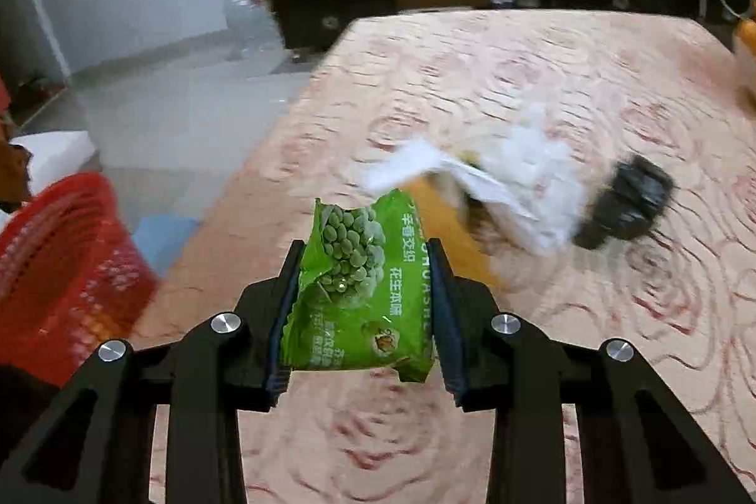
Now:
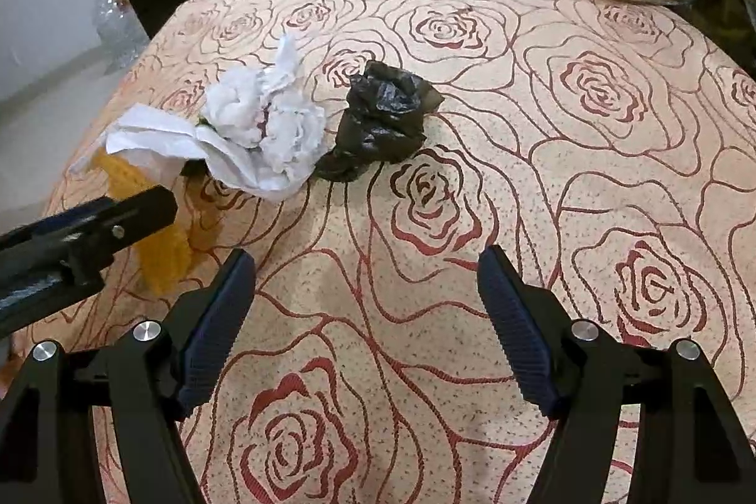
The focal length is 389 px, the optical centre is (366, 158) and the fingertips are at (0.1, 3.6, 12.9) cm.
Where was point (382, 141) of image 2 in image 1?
[634, 223]
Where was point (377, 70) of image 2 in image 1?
[643, 166]
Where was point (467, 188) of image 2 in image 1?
[679, 270]
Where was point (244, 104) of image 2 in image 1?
[537, 167]
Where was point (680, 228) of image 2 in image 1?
out of view
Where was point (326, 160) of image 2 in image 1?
[584, 229]
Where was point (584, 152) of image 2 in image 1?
[749, 253]
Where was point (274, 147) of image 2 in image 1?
[545, 209]
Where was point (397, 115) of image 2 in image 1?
[654, 206]
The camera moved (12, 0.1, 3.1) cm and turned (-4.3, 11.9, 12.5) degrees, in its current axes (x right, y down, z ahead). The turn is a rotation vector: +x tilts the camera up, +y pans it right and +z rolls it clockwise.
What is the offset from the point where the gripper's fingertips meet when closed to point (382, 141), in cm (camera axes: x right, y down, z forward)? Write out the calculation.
Match in image 1: (634, 223)
Lens distortion: too large to triangulate
Depth by eye ≈ 20.5 cm
Right of the camera = (x - centre x) * depth / focal length = (382 - 366) * 20.5 / 389 = 0.8 cm
Down from the camera = (y - centre y) * depth / focal length = (141 - 158) * 20.5 / 389 = -0.9 cm
From the fingertips = (right, down, depth) - fingertips = (0.8, -0.9, 20.5) - (0.1, 3.6, 12.9) = (0.7, -4.5, 7.6) cm
Would the fingertips close on that exact spot? no
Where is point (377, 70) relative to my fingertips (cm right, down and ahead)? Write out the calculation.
Match in image 1: (643, 166)
Lens distortion: too large to triangulate
Depth by eye ≈ 19.9 cm
Right of the camera = (x - centre x) * depth / focal length = (377 - 366) * 19.9 / 389 = 0.6 cm
Down from the camera = (y - centre y) * depth / focal length = (70 - 158) * 19.9 / 389 = -4.5 cm
From the fingertips = (right, down, depth) - fingertips = (0.6, -4.5, 19.9) - (0.1, 3.6, 12.9) = (0.5, -8.1, 7.0) cm
Would the fingertips close on that exact spot? no
